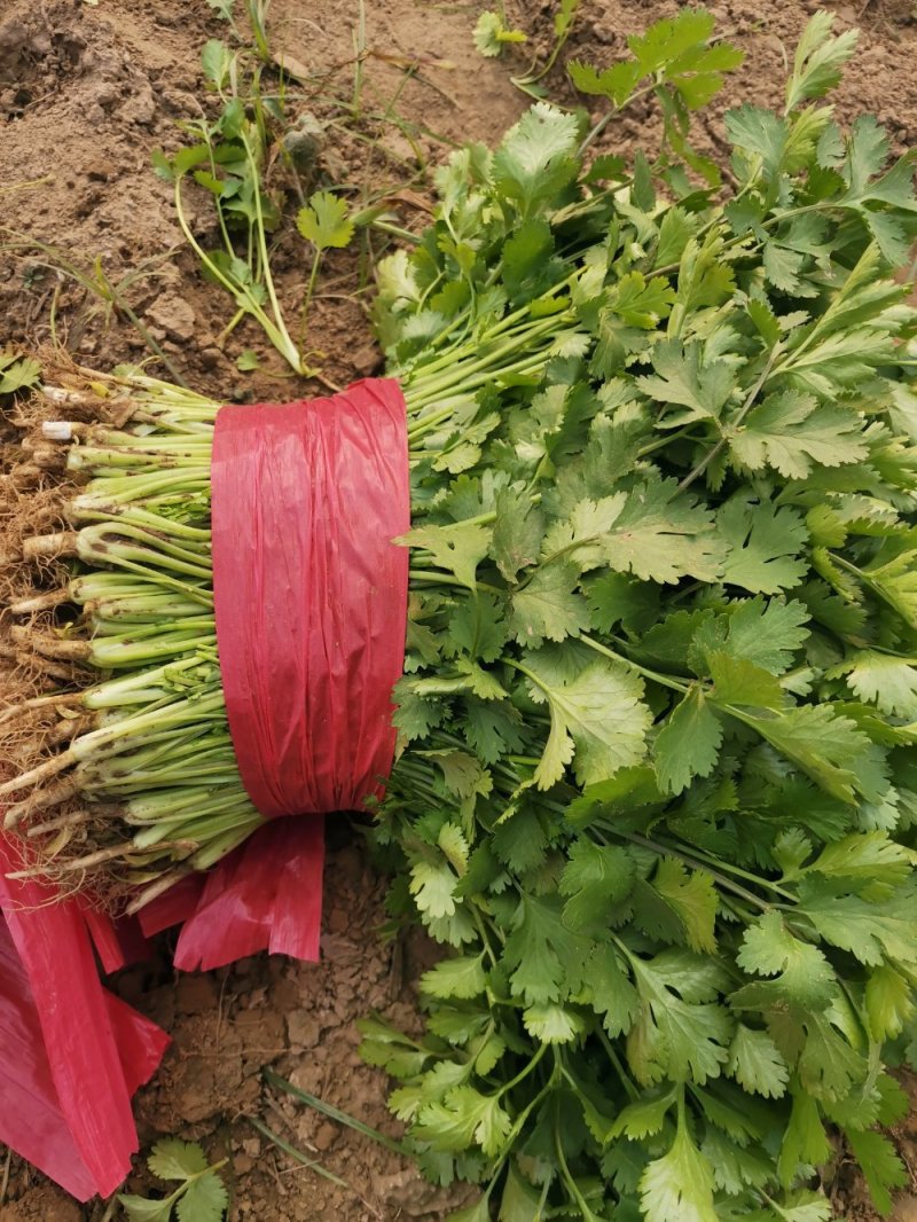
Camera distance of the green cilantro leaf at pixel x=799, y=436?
322 mm
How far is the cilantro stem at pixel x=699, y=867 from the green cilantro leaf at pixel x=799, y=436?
130 mm
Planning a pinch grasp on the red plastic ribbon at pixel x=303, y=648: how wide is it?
59 mm
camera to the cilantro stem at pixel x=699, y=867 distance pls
330 mm
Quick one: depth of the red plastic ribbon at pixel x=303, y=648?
351 mm
